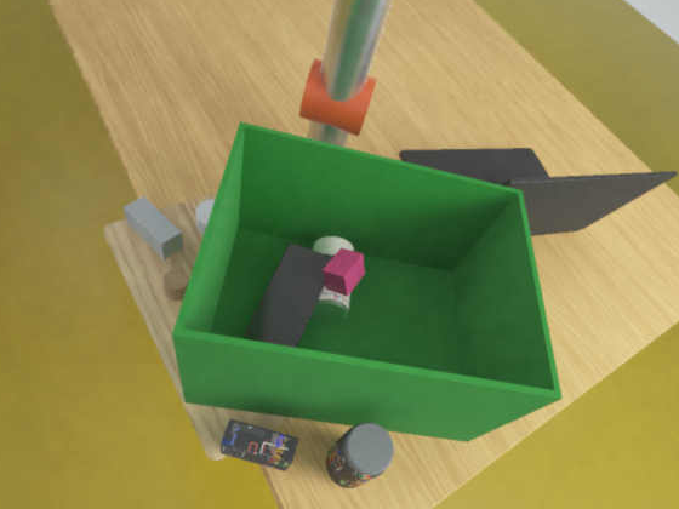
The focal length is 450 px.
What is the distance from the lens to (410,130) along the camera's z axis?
3.321ft

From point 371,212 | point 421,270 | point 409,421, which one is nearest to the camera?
point 409,421

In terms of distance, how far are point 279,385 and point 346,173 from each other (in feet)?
0.986

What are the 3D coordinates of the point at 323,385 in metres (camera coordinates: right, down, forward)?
(-0.018, 0.145, 0.493)

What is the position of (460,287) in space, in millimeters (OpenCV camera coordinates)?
(206, 57, 762)

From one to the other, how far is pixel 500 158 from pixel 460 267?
36.7 cm

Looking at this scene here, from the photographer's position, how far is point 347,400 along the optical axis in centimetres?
52.8

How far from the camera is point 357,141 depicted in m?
0.951

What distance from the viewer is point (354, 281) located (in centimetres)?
64.5

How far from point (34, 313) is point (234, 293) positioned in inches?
42.60

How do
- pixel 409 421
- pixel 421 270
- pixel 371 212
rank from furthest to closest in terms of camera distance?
pixel 421 270, pixel 371 212, pixel 409 421

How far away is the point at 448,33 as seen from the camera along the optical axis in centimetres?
129.5

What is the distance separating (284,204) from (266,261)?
10.1 cm

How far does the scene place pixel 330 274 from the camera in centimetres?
62.5

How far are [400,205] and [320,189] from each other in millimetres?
122

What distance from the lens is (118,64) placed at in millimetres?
912

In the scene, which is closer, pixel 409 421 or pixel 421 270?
pixel 409 421

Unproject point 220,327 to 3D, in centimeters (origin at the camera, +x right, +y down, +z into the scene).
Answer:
(-17.2, 10.6, 65.3)

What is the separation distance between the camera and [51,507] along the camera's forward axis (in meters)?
1.160

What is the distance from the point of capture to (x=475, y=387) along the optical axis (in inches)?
18.07

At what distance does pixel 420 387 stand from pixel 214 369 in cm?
21.9
